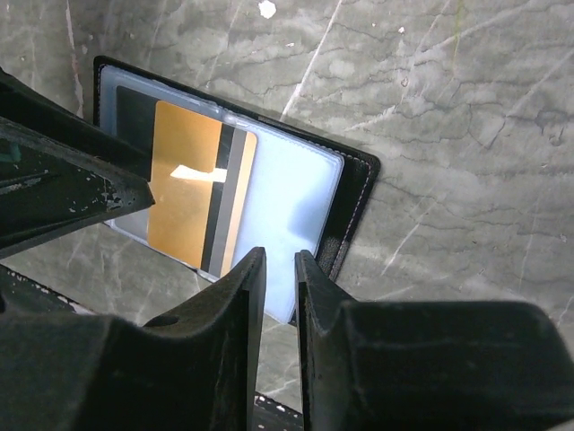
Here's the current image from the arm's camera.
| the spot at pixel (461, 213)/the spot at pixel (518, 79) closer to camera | The spot at pixel (518, 79) |
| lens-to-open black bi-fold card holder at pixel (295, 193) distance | 16.3 centimeters |
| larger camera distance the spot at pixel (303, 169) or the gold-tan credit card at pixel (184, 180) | The gold-tan credit card at pixel (184, 180) |
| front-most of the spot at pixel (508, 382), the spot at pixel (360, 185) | The spot at pixel (508, 382) |
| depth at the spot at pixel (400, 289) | 16.6 centimeters |
